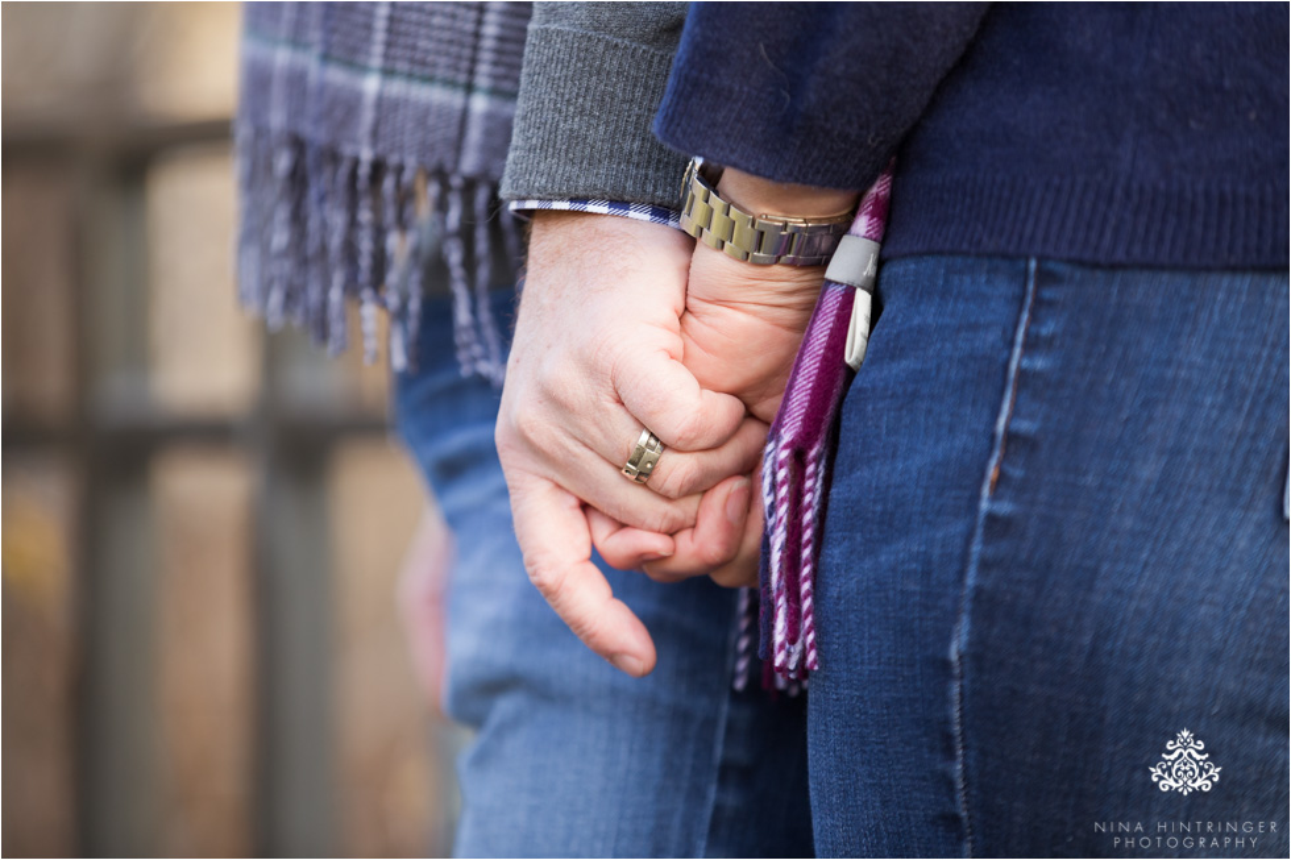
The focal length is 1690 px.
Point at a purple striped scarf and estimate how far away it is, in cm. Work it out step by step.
Pixel: (802, 480)
Endpoints: (767, 685), (889, 167)
Size in the image = sqrt((889 - 767)^2 + (685 - 167)^2) = 532 px
True size: about 17.9 cm
Depth = focal length * true size / size in the image = 1690 * 17.9 / 532 = 56.9 cm
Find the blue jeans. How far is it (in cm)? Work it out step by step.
Pixel: (569, 698)
Endpoints: (395, 390), (712, 852)
Size in the image = sqrt((712 - 395)^2 + (852 - 390)^2) = 560 px
True size: about 24.0 cm
Depth = focal length * true size / size in the image = 1690 * 24.0 / 560 = 72.4 cm
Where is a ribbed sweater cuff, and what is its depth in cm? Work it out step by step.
Pixel: (764, 133)
Endpoints: (661, 104), (880, 170)
Size in the image = sqrt((880 - 661)^2 + (170 - 104)^2) = 229 px
True size: about 7.4 cm
Depth = focal length * true size / size in the image = 1690 * 7.4 / 229 = 54.6 cm
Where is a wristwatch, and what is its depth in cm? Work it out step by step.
Pixel: (754, 227)
Endpoints: (681, 200), (833, 252)
Size in the image = sqrt((833 - 681)^2 + (252 - 200)^2) = 161 px
True size: about 5.5 cm
Depth = focal length * true size / size in the image = 1690 * 5.5 / 161 = 57.7 cm
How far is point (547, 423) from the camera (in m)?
0.611
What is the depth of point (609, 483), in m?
0.607
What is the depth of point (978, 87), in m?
0.538
